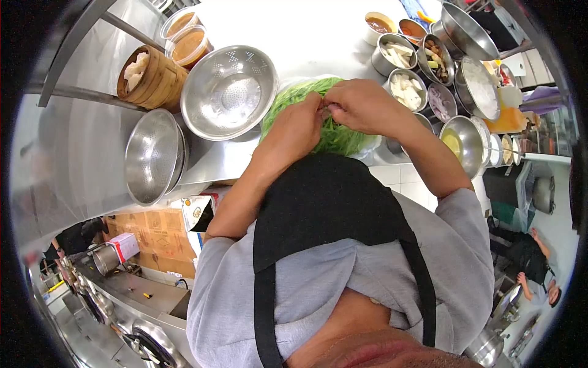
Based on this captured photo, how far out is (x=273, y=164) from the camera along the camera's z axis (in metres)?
0.257

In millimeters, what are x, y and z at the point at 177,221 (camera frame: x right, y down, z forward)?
(-1090, 320, 1431)

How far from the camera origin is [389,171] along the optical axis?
1.386m

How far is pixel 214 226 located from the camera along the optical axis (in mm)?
317

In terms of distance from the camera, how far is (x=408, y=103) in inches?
15.20

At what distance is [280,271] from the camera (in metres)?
0.183

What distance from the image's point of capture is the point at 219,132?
1.448ft

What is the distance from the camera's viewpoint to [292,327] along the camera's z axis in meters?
0.130

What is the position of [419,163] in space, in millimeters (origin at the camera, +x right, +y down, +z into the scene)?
(196, -36, 256)

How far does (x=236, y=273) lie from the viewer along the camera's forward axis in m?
0.198

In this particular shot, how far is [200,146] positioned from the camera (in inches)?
18.48
